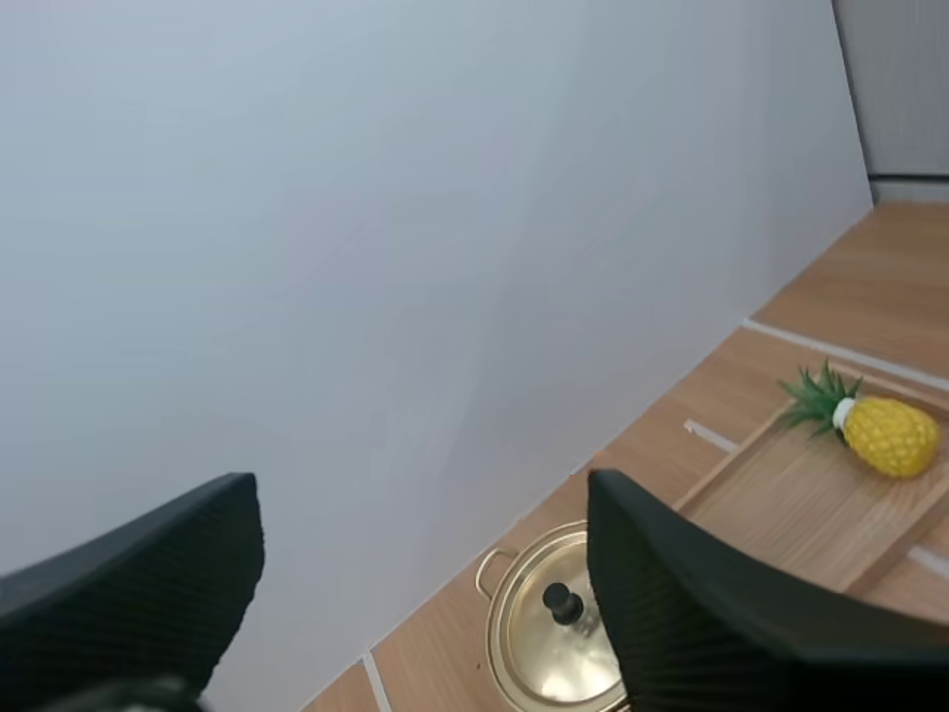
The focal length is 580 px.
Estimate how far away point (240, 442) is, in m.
0.512
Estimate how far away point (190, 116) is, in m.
0.416
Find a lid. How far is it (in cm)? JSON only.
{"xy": [552, 660], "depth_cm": 45.4}
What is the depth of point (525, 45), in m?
0.506
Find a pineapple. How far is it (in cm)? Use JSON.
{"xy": [891, 433], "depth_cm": 45.9}
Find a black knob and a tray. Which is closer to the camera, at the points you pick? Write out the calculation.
Black knob: pixel (565, 604), depth: about 45.5 cm
Tray: pixel (792, 500), depth: about 51.9 cm
Comparison: 45.5 < 51.9
Answer: black knob
